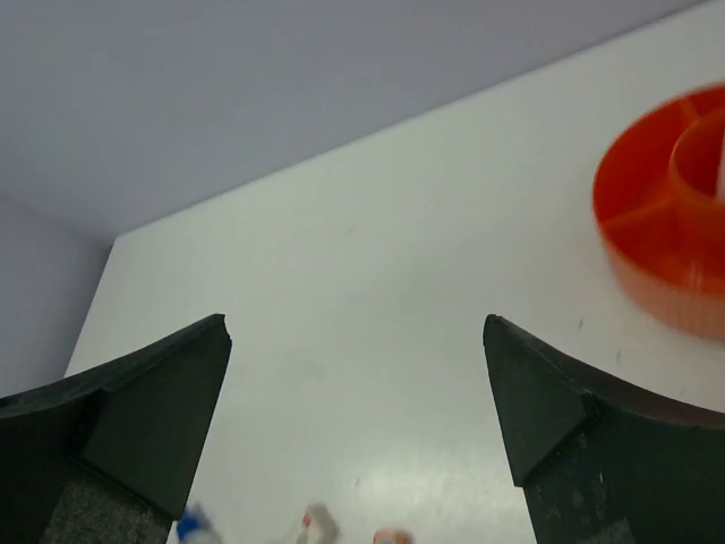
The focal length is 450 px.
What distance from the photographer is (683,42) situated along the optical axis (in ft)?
1.33

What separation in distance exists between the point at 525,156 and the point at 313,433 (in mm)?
346

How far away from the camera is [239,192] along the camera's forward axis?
2.315 ft

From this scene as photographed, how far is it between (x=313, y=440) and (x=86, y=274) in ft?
2.22

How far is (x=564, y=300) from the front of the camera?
0.36m

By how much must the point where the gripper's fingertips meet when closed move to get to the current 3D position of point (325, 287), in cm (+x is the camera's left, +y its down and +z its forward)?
(4.8, 0.2, 36.3)

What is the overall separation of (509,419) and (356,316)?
0.35m

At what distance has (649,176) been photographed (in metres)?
0.29

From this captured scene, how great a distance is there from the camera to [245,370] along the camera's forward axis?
0.52 m

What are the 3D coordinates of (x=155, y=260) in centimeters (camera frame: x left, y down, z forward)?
(36.9, -1.5, 75.3)

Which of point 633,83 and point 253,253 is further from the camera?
point 253,253

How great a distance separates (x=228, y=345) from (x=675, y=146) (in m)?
0.25

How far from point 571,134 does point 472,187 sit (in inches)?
4.14

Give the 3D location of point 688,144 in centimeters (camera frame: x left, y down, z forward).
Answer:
(-17.7, -7.0, 24.6)

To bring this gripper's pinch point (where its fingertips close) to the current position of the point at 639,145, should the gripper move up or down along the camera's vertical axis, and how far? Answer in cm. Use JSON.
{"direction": "up", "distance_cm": 10.1}

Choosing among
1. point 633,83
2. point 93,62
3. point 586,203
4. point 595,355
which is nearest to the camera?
point 595,355

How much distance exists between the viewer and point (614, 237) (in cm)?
27.4

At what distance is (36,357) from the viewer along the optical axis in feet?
2.48

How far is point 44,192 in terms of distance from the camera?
757mm

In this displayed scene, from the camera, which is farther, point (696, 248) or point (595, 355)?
point (595, 355)

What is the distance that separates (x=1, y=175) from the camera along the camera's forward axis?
72.1 cm

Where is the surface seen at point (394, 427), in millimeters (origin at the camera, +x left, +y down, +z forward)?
(-20, 140, 392)

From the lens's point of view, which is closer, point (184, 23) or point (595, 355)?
point (595, 355)

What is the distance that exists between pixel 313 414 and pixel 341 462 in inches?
2.34

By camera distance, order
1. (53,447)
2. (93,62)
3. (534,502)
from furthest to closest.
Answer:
(93,62) → (534,502) → (53,447)

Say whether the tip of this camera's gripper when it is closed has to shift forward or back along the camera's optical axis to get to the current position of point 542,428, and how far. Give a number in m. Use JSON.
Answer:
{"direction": "back", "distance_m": 0.052}

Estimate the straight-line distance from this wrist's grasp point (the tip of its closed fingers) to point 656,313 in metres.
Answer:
0.25
